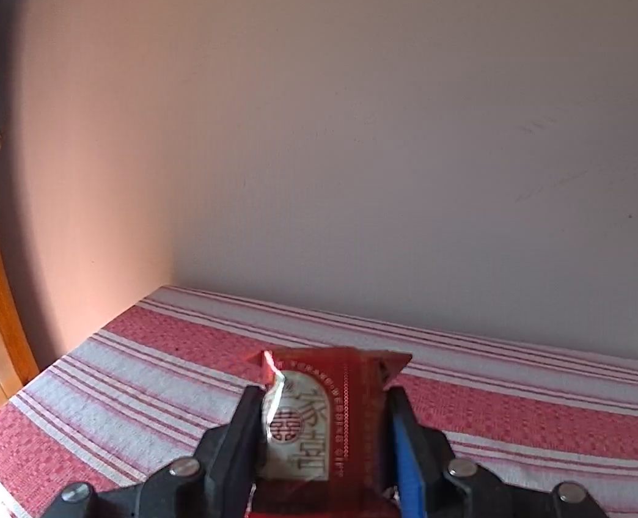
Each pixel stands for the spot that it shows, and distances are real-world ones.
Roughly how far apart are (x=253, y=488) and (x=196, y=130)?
1.135 ft

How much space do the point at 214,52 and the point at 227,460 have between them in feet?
1.177

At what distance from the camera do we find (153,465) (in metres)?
0.175

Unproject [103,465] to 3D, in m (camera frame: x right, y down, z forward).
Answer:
(-0.129, 0.117, 0.169)

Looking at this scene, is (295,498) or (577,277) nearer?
(295,498)

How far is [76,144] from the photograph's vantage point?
40.4cm

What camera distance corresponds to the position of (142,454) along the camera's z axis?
18.2cm

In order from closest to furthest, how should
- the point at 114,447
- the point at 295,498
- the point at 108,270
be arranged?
the point at 295,498
the point at 114,447
the point at 108,270

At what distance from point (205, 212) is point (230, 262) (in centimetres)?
6.0

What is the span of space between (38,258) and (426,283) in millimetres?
604

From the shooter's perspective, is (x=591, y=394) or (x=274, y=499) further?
(x=591, y=394)

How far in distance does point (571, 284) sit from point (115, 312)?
1.833 ft

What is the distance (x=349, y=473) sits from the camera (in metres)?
0.083

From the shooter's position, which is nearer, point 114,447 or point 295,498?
point 295,498

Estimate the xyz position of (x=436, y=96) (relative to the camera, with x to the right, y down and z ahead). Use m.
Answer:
(0.094, -0.136, 0.277)

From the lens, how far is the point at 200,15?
307 mm

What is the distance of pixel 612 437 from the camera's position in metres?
0.185

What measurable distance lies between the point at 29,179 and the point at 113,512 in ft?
1.983

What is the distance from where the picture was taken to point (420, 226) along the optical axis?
0.316m

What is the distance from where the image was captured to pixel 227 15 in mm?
301

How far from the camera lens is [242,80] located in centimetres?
32.0

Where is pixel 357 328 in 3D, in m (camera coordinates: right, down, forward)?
(0.035, 0.062, 0.328)

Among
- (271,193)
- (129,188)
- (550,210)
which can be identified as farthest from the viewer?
(129,188)
